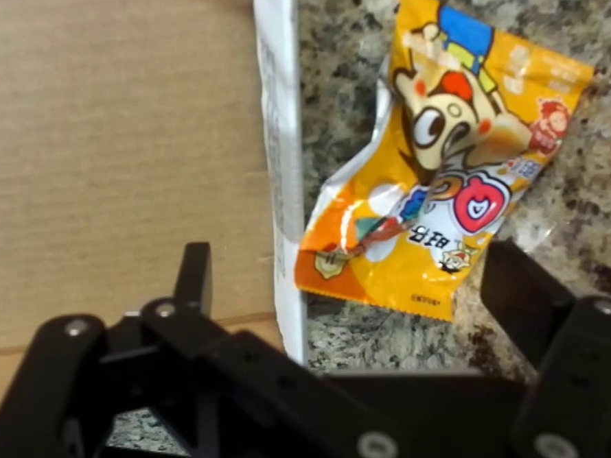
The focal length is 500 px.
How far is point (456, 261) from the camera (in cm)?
20.0
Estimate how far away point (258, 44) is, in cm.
15.7
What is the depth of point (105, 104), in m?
0.171
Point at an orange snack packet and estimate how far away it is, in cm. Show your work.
Pixel: (431, 170)
Edges: (389, 308), (496, 30)
Apparent size = √((496 − 389)² + (308 − 30)²) = 298 px
Physical size ≈ 10.9 cm
Depth = focal length × physical size ÷ apparent size = 500 × 10.9 ÷ 298 = 18.3 cm
